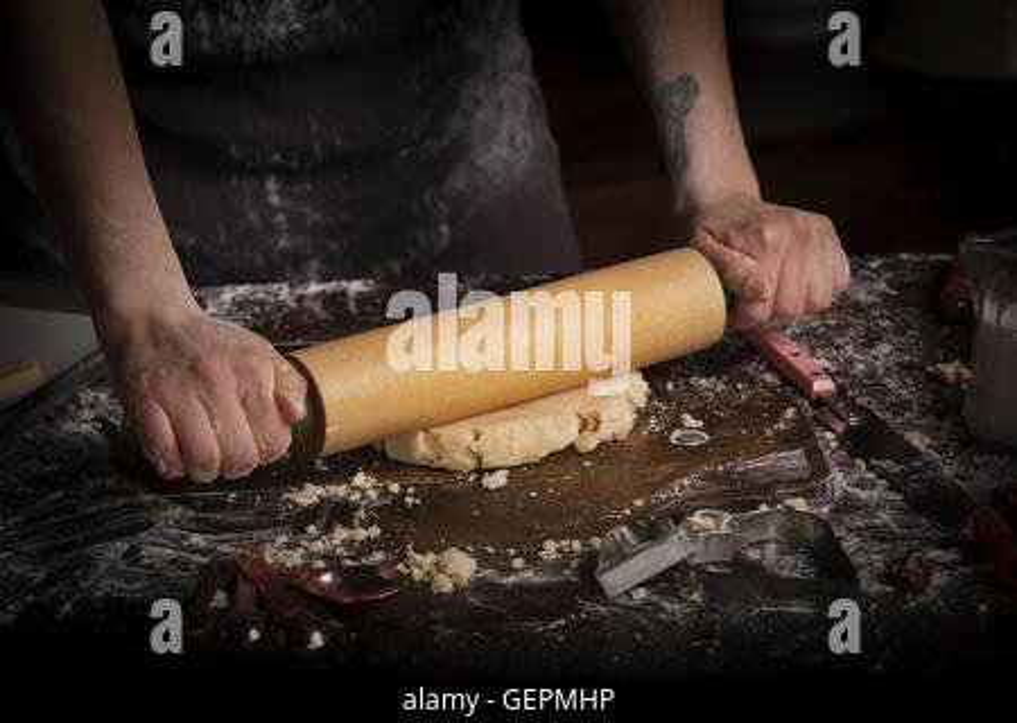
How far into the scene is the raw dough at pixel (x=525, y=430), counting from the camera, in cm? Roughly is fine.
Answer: About 90 centimeters
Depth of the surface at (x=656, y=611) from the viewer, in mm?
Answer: About 785 millimeters
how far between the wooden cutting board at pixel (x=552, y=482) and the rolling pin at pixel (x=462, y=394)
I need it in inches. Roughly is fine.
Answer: About 3 inches
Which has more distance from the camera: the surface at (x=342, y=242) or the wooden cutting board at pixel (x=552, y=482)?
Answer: The surface at (x=342, y=242)
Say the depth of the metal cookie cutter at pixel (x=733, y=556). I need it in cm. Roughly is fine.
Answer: About 82 centimeters
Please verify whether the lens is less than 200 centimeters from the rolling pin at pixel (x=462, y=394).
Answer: Yes
